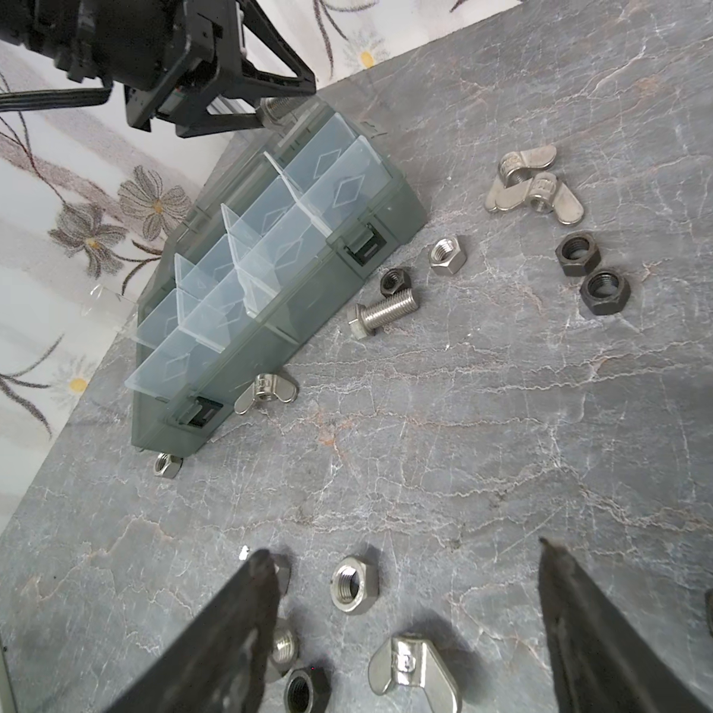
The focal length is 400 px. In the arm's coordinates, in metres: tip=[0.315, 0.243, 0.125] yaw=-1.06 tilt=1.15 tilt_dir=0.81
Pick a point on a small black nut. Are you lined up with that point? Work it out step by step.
Small black nut: pixel (606, 290)
Where the gripper would land if lowered straight down: (547, 596)
Offset right in the picture ~ 0.060 m
Offset up in the picture ~ 0.129 m
Picture right, in the arm's axes = (cos(yaw), sin(yaw)) = (cos(-1.06), sin(-1.06)) = (0.489, -0.872)
Picture up, in the arm's axes = (-sin(yaw), cos(yaw)) = (0.872, 0.489)
Move = offset right * picture right + offset up * picture up = 0.060 * (0.489, -0.872) + 0.129 * (0.872, 0.489) = (0.142, 0.011) m
Goal = tip + move = (0.315, 0.243) + (0.142, 0.011) = (0.457, 0.254) m
Length of the move = sqrt(0.142**2 + 0.011**2) = 0.142 m
Lined up (within 0.02 m)? 0.142 >= 0.02, so no
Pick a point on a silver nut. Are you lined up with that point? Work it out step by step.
Silver nut: pixel (357, 575)
Where the gripper would land if lowered straight down: (547, 596)
Offset right in the picture ~ -0.103 m
Offset up in the picture ~ 0.013 m
Picture right, in the arm's axes = (cos(yaw), sin(yaw)) = (cos(-1.06), sin(-1.06)) = (0.489, -0.872)
Picture up, in the arm's axes = (-sin(yaw), cos(yaw)) = (0.872, 0.489)
Move = offset right * picture right + offset up * picture up = -0.103 * (0.489, -0.872) + 0.013 * (0.872, 0.489) = (-0.039, 0.096) m
Goal = tip + move = (0.315, 0.243) + (-0.039, 0.096) = (0.276, 0.339) m
Length of the move = sqrt((-0.039)**2 + 0.096**2) = 0.104 m
Lined up (within 0.02 m)? 0.104 >= 0.02, so no
